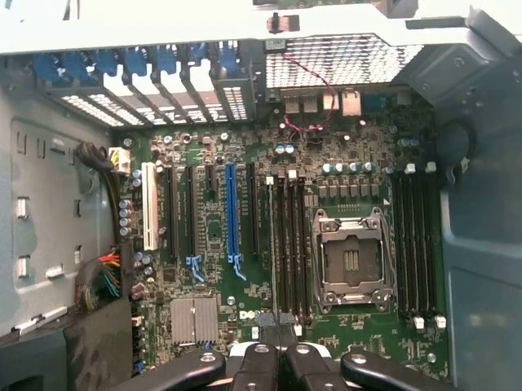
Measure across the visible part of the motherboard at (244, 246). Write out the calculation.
Physical span ≈ 30.6 cm
Endpoints: (134, 253), (439, 234)
Apparent span = √((439 - 134)² + (253 - 234)²) = 306 px
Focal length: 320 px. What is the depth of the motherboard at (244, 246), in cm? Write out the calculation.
Depth = focal length × physical span / apparent span = 320 × 30.6 / 306 = 32.0 cm
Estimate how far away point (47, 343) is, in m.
0.200
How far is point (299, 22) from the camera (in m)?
0.179
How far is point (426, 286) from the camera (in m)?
0.316
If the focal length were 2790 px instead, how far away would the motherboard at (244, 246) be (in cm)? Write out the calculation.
Depth = focal length × physical span / apparent span = 2790 × 30.6 / 306 = 279.0 cm
